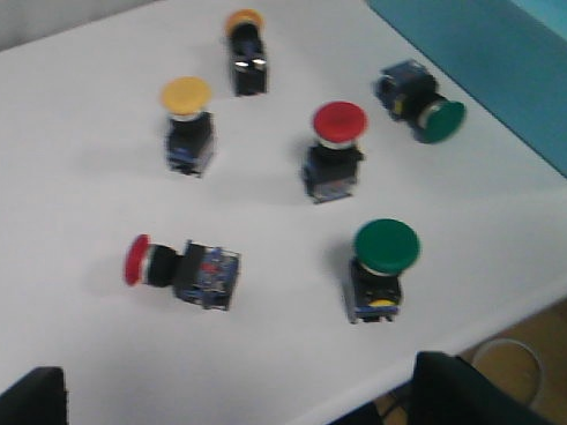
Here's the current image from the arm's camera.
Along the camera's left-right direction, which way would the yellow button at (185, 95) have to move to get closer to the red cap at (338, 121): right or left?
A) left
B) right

B

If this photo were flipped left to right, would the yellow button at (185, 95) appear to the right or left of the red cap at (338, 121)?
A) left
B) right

B

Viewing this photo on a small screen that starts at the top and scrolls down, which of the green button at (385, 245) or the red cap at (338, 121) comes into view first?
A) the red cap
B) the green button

A

